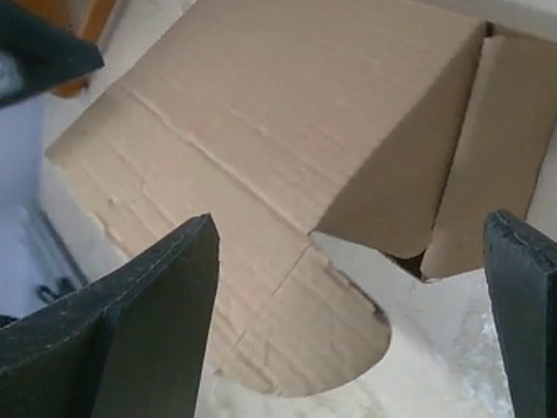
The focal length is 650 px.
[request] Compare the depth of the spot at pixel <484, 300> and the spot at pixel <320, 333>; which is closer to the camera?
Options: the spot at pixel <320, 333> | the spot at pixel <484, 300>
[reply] the spot at pixel <320, 333>
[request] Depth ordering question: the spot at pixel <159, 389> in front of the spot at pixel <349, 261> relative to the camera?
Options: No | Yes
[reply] Yes
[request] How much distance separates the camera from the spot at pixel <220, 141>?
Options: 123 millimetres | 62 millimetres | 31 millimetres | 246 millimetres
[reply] 246 millimetres
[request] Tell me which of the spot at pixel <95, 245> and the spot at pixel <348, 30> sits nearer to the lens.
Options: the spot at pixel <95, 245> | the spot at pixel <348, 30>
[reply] the spot at pixel <348, 30>
